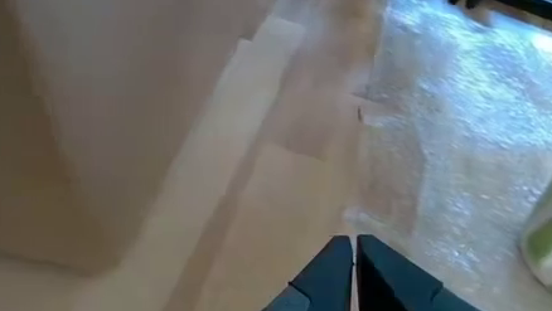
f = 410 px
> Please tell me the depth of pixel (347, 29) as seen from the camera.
That's 0.398 m.
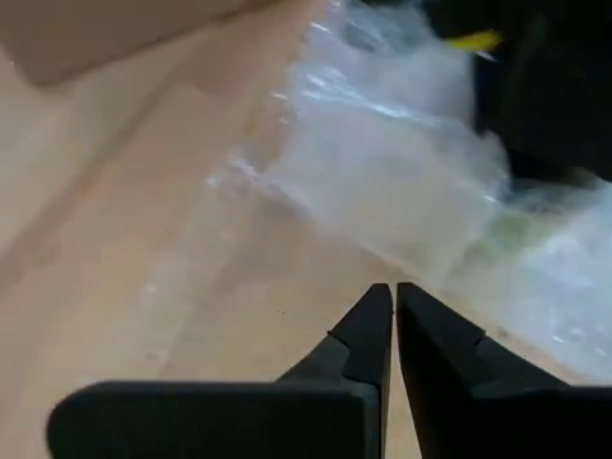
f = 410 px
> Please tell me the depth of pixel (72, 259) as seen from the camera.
That's 0.243 m.
